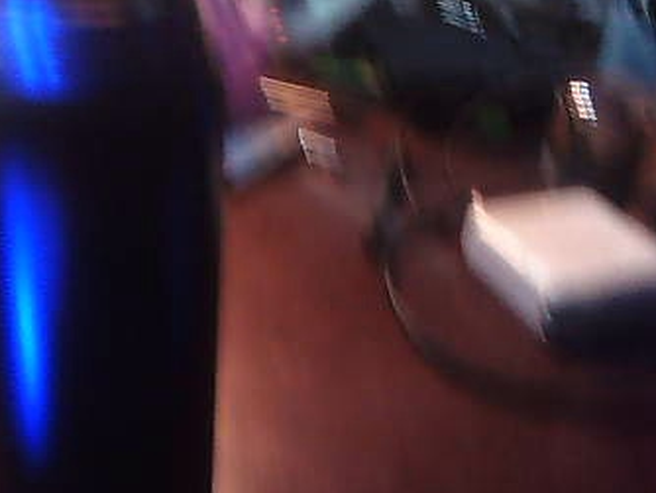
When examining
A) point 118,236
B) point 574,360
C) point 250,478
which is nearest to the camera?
point 118,236

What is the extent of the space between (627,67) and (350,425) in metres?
0.349

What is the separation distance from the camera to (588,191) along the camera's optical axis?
0.512 metres

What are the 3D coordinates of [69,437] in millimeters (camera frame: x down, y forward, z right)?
(44, 203, -59)

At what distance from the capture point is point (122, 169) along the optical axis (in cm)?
17.4

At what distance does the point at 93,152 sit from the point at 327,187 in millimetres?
361

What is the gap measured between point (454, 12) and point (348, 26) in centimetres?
17.8

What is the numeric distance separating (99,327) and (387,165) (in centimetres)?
38.9

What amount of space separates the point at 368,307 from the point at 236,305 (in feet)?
0.205

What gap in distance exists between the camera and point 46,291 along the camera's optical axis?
183mm

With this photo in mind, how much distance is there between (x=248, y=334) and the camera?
39.7 cm

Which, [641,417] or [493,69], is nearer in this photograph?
[641,417]

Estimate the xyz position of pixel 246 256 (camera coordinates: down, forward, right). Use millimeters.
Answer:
(5, 455, -42)

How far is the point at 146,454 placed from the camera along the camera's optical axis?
21.2 cm

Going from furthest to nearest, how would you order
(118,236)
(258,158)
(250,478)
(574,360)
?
(258,158) → (574,360) → (250,478) → (118,236)

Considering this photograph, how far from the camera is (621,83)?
52.4 cm

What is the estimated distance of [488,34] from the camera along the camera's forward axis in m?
0.711

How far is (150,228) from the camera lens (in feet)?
0.600

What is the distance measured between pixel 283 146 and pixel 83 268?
388mm

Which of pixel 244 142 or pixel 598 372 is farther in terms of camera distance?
pixel 244 142

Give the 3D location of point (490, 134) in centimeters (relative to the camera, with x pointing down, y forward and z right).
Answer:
(-7.7, 61.8, 11.1)

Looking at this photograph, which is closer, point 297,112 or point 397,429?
point 397,429

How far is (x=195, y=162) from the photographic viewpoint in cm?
18.6
